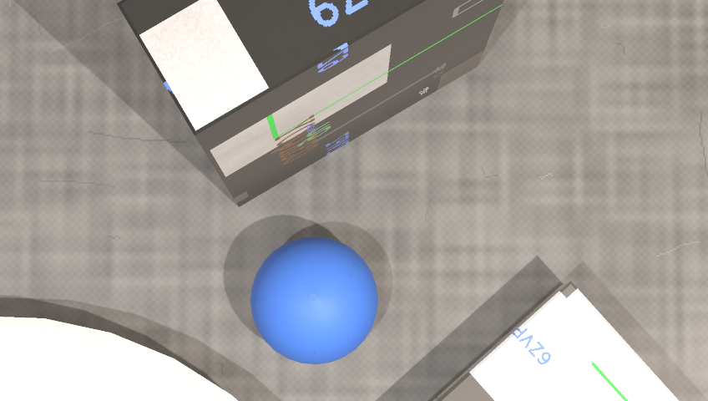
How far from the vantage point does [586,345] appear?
567mm

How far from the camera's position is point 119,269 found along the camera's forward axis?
0.598 meters

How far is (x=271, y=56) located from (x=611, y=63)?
203mm

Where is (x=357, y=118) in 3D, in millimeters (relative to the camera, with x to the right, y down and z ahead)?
(1, -25, 559)

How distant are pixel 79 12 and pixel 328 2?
19.4cm

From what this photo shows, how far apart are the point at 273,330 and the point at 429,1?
0.159m

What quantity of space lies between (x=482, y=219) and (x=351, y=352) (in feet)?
0.199

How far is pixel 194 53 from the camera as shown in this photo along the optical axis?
431 mm

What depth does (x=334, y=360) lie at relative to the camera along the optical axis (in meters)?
0.573

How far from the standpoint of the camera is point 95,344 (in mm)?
572

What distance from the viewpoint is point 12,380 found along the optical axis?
57.8cm

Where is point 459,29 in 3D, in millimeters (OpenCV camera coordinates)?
(29, -47, 506)

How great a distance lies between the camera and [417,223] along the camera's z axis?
60.0 cm

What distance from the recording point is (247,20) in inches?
17.00

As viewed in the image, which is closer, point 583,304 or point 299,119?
point 299,119

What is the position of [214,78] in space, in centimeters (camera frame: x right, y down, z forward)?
(-3.2, -2.8, 43.0)

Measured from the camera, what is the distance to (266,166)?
1.793 ft

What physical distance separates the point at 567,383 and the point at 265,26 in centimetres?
18.6

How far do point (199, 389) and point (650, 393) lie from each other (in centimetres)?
13.8

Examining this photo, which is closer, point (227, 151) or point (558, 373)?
point (227, 151)

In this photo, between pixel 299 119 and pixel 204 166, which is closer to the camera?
pixel 299 119
